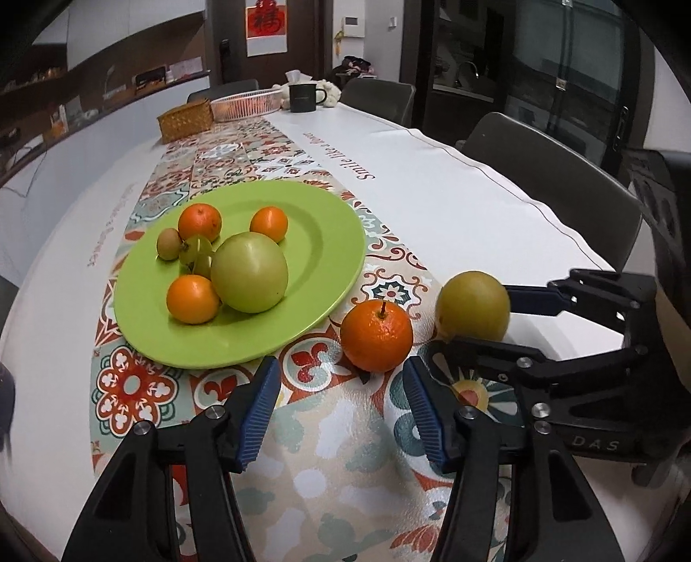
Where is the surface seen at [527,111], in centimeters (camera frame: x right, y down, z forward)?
(169.3, -166.3, 153.8)

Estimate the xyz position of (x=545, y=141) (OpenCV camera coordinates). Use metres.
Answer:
(0.364, -0.273, 0.312)

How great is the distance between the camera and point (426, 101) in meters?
1.473

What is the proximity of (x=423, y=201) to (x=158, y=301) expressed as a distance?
289mm

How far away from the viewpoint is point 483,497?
0.041 m

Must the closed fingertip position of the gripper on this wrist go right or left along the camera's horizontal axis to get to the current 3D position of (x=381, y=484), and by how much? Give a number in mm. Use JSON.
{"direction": "right", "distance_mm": 20}

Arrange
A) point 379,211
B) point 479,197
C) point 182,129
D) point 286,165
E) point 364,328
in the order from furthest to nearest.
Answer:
point 182,129 → point 286,165 → point 479,197 → point 379,211 → point 364,328

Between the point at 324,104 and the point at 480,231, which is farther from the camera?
the point at 324,104

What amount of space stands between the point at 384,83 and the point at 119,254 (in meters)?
0.824

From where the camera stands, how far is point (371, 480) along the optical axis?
0.359ft

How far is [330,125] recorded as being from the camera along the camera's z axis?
53.6 cm

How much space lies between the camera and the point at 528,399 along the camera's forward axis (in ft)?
0.255

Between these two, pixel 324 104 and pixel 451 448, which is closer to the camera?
pixel 451 448

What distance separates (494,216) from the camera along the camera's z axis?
11.04 inches

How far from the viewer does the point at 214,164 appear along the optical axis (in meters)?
0.383

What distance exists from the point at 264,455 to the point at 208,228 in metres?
0.179

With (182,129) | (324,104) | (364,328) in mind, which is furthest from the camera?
(324,104)

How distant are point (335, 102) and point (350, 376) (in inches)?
35.83

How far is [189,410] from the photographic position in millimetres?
128

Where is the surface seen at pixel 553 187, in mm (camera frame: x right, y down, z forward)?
(354, -178, 314)

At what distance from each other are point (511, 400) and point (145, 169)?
708mm

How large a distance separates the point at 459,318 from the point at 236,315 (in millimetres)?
136

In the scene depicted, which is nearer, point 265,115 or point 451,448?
point 451,448

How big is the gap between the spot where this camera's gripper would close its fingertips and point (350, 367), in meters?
0.025

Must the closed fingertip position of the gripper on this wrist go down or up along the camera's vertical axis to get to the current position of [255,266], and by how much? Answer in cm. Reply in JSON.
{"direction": "up", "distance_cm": 5.0}

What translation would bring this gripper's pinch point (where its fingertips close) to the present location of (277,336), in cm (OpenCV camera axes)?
(-3.6, -1.1, 1.1)

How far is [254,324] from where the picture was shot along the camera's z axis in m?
0.153
